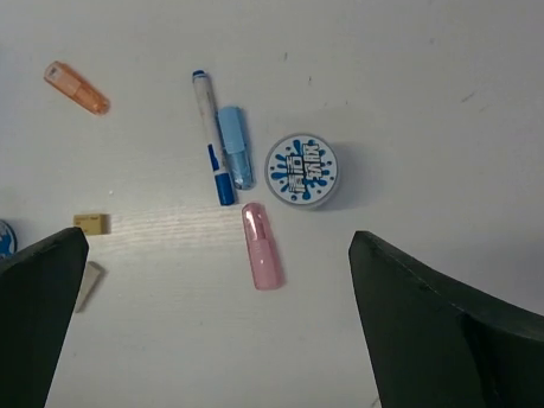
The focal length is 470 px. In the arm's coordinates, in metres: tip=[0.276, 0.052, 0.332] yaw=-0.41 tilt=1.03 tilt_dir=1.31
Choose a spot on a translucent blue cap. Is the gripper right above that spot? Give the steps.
Translucent blue cap: at (229, 116)
Where the gripper would land: (307, 245)
Offset right in the image ≈ -0.074 m
Offset up in the image ≈ 0.128 m
Image right, in the arm's axes = (cos(yaw), sin(yaw)) = (cos(-0.41), sin(-0.41)) = (0.917, -0.399)
Image up, in the arm's axes = (-sin(yaw), cos(yaw)) = (0.399, 0.917)
Move = offset right × image right + offset up × image up = -0.074 × (0.917, -0.399) + 0.128 × (0.399, 0.917) = (-0.017, 0.147) m
New position = tip + move = (0.276, 0.052) + (-0.017, 0.147) = (0.259, 0.199) m
Length of the move = √((-0.017)² + 0.147²) = 0.148 m
Lined up (within 0.02 m)? 0.148 ≥ 0.02, so no
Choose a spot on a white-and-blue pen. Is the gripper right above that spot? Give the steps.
White-and-blue pen: at (203, 87)
Where the gripper would land: (307, 245)
Offset right in the image ≈ -0.103 m
Offset up in the image ≈ 0.161 m
Image right, in the arm's axes = (cos(yaw), sin(yaw)) = (cos(-0.41), sin(-0.41)) = (0.917, -0.399)
Image up, in the arm's axes = (-sin(yaw), cos(yaw)) = (0.399, 0.917)
Move = offset right × image right + offset up × image up = -0.103 × (0.917, -0.399) + 0.161 × (0.399, 0.917) = (-0.030, 0.189) m
New position = tip + move = (0.276, 0.052) + (-0.030, 0.189) = (0.246, 0.241) m
Length of the move = √((-0.030)² + 0.189²) = 0.191 m
Lined up (within 0.02 m)? 0.191 ≥ 0.02, so no
